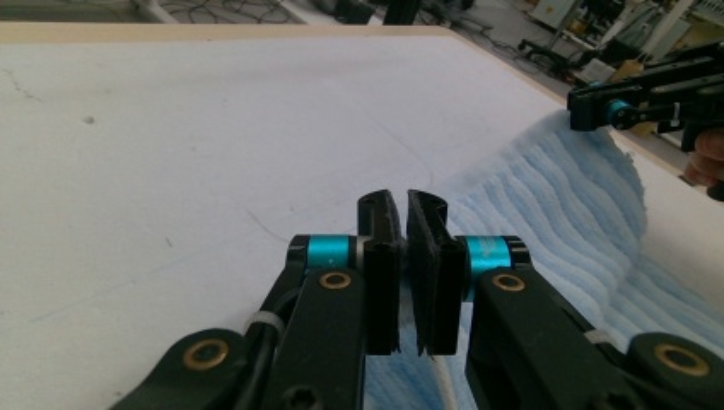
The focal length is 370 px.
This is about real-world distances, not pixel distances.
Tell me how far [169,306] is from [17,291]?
5.3cm

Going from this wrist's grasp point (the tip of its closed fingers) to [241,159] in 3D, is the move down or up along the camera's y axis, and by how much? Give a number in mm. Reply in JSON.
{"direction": "up", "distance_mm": 35}

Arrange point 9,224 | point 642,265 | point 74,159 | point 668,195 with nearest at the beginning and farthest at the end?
point 9,224 < point 74,159 < point 642,265 < point 668,195

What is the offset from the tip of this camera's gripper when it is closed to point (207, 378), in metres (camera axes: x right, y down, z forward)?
(-0.031, 0.016, -0.063)

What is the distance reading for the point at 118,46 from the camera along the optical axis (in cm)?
27.3

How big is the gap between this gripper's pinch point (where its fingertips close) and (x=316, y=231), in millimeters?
98

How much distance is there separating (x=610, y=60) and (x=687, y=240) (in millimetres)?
3484

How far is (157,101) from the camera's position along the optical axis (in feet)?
0.796

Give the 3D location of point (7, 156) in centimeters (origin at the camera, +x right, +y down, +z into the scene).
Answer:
(-17.1, -2.4, 17.8)

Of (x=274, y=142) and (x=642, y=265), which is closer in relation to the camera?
(x=274, y=142)

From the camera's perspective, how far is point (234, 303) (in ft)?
0.527

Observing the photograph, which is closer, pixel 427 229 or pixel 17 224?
pixel 427 229

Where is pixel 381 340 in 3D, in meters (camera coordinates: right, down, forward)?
(0.004, 0.028, 0.076)

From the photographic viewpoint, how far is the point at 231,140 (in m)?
0.237

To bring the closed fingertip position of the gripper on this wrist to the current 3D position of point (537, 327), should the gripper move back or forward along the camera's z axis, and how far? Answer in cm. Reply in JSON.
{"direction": "back", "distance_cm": 6.1}

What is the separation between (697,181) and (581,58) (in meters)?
3.561

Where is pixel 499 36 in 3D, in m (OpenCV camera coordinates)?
(1.253, -1.538, 3.368)

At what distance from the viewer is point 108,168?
0.191 metres

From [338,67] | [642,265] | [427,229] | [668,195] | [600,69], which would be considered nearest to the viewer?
[427,229]

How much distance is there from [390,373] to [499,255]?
0.097 meters

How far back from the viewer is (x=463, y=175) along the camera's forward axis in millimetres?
294

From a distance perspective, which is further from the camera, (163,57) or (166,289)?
(163,57)

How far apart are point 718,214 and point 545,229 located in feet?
1.041

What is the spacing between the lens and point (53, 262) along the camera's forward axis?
149 millimetres

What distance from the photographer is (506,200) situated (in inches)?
9.71

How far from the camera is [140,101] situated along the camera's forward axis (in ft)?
0.779

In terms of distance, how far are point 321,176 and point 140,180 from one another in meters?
0.101
